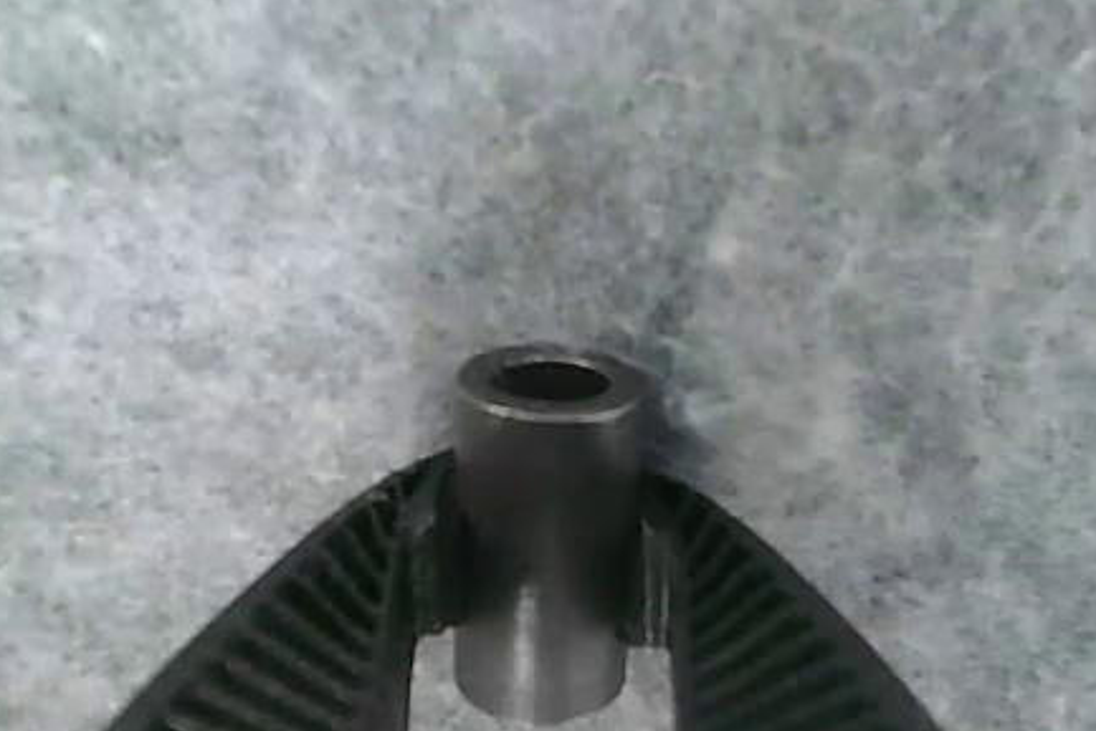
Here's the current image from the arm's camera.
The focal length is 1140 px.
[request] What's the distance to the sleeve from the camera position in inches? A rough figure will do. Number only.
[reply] 4
